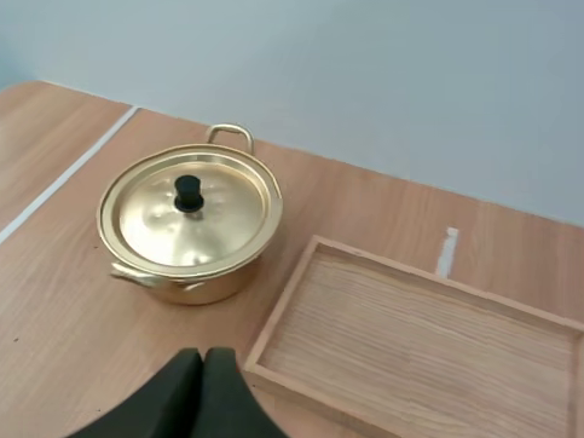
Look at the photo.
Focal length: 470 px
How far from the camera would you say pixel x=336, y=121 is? 55.2 cm.
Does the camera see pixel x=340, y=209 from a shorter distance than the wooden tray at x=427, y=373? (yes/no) No.
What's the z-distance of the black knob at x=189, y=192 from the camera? 40.2 cm.
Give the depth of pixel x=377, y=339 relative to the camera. 41.0 cm.
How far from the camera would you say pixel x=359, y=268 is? 46.2 cm.
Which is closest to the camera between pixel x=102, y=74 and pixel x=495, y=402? Pixel x=495, y=402.
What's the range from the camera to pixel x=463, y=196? 55.0 cm.
